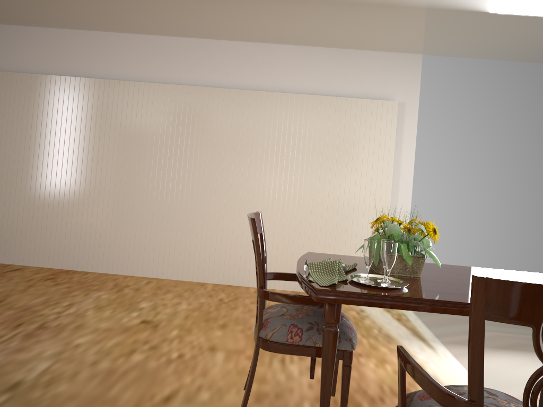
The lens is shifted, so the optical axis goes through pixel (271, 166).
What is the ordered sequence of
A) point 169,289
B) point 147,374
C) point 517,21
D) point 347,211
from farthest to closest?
point 347,211
point 169,289
point 517,21
point 147,374

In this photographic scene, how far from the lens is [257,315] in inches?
68.0

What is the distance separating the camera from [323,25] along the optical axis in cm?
408

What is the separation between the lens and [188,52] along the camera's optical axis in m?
4.79

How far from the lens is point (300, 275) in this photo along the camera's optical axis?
1.69 meters

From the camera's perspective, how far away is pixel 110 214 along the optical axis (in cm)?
471

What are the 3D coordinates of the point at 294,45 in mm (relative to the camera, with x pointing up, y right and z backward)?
(1224, 234, -4749)

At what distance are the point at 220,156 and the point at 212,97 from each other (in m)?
0.60

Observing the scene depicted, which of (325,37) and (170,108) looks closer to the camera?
(325,37)

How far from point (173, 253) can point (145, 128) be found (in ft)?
4.20

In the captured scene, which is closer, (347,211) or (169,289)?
(169,289)

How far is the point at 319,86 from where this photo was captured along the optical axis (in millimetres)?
4727

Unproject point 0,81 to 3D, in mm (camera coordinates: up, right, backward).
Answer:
(867, -2775, -4797)

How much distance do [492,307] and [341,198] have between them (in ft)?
12.3

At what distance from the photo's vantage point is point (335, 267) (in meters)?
1.66

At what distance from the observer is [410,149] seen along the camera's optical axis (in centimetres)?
467

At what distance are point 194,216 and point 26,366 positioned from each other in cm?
234

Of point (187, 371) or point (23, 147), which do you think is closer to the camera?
point (187, 371)

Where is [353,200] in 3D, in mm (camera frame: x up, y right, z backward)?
(-340, 806, -4609)

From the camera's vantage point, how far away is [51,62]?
485cm

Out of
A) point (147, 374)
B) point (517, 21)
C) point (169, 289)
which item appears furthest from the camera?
point (169, 289)

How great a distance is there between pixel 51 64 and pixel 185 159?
173cm

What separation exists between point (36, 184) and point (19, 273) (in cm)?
89
